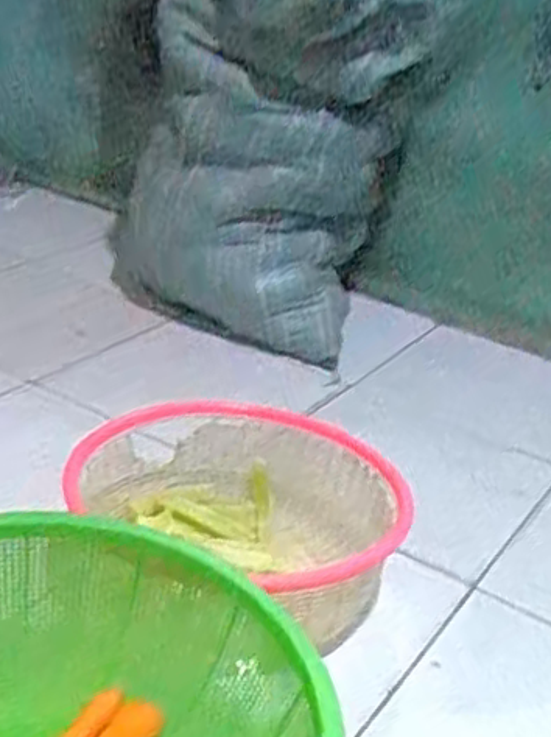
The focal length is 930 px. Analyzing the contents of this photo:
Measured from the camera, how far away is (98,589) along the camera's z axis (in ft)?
2.382

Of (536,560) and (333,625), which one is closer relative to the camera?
(333,625)

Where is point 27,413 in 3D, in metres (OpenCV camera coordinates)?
(-0.343, 0.062, 1.276)

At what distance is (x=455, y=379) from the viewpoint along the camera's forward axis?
4.305 feet

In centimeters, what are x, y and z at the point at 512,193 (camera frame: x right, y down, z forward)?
(32.4, -23.6, 132.6)

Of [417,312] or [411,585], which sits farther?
[417,312]

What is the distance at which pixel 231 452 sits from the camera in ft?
3.238

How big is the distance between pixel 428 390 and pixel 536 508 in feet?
0.882

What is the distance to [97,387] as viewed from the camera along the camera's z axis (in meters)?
1.293

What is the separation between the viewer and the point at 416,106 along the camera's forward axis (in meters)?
1.244

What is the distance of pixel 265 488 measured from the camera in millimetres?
978

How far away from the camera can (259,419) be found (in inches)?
38.98

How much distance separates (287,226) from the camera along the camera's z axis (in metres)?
1.302

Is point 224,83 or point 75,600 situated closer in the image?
point 75,600

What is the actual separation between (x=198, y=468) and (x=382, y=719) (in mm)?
339

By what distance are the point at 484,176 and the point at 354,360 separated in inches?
11.93

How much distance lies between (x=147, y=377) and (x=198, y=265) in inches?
6.82

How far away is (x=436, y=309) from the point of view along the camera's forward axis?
4.608 feet

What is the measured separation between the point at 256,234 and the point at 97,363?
11.01 inches

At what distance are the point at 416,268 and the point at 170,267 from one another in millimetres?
356

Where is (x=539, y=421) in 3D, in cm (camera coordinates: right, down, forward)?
(34.5, 7.0, 124.1)

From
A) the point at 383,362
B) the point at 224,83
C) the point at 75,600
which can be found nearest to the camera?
the point at 75,600

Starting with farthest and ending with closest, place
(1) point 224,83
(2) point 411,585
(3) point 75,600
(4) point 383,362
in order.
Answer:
(4) point 383,362 → (1) point 224,83 → (2) point 411,585 → (3) point 75,600
